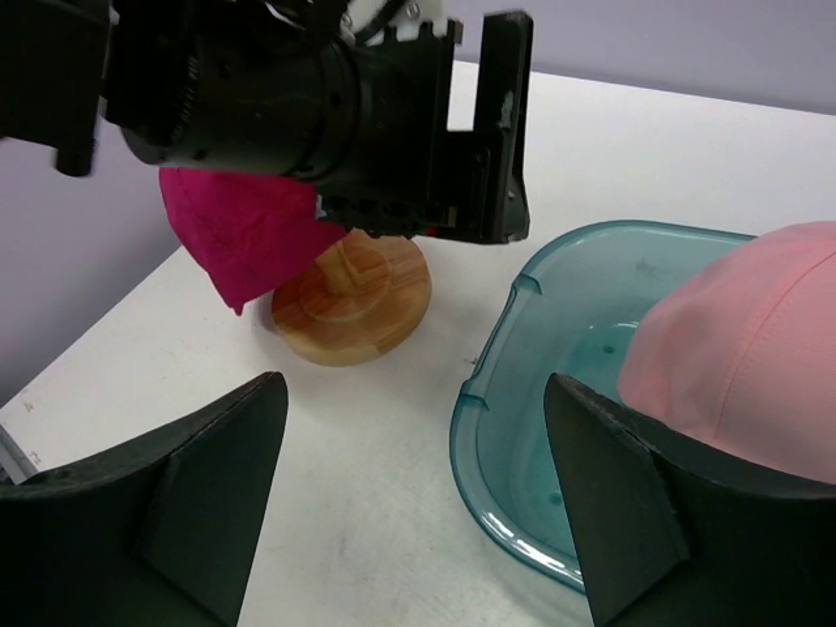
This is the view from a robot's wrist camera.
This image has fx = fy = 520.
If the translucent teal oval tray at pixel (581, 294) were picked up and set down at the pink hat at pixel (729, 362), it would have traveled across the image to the right.
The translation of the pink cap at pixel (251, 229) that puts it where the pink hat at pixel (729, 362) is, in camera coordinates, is 26.4 centimetres right, 8.0 centimetres down and 9.4 centimetres back.
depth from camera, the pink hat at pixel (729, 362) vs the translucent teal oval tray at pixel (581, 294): closer
